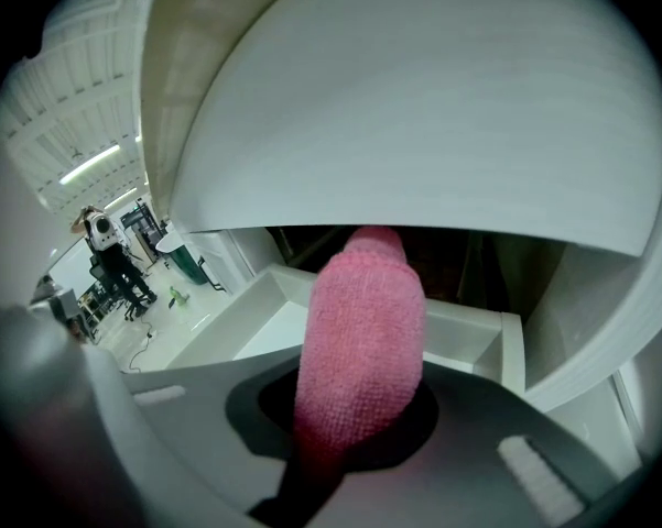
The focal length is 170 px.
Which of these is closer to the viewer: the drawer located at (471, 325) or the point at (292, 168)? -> Closer: the point at (292, 168)
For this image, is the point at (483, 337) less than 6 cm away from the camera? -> no
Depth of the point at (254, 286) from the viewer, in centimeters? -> 19.5 cm, roughly.
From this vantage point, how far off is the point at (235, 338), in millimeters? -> Looks like 179 mm.
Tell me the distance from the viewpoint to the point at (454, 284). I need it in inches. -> I'd say 20.5 in.
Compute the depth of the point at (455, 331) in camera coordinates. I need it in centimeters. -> Somewhere near 9.3 cm.
